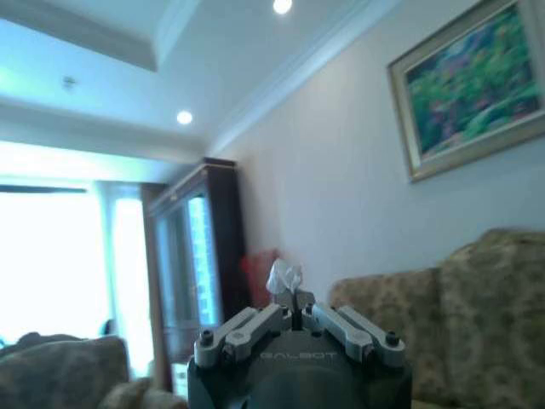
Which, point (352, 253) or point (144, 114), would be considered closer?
point (352, 253)

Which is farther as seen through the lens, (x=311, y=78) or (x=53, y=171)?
(x=53, y=171)

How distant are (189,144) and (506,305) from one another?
11.036 ft

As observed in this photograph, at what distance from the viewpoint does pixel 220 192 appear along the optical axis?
297.5 centimetres

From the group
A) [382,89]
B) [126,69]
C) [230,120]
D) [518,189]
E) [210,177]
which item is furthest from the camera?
[230,120]

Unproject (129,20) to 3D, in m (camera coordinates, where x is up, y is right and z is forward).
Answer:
(1.110, -1.136, 2.175)

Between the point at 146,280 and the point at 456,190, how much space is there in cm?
373.2

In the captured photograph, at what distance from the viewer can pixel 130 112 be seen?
9.646 ft

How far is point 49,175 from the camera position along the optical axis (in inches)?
126.49

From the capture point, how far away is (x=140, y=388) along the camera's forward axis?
1.503 m

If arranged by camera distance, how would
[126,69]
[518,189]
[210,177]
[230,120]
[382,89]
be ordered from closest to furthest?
[518,189], [382,89], [126,69], [210,177], [230,120]

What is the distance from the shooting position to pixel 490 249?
138.6cm

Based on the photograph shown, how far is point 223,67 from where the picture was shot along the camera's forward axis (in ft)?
8.603

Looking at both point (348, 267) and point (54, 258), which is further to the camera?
point (54, 258)

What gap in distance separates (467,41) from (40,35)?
2.877 m

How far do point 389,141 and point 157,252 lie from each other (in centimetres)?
320.0

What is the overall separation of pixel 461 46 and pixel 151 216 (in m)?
3.735

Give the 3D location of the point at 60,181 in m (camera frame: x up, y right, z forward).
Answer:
(0.254, -2.755, 3.564)

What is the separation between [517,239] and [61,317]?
14.233 feet

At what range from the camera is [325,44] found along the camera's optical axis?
2354mm

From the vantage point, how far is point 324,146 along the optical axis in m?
2.354

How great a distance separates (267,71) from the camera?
106.92 inches

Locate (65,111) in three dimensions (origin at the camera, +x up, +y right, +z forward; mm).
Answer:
(718, -2064, 2726)
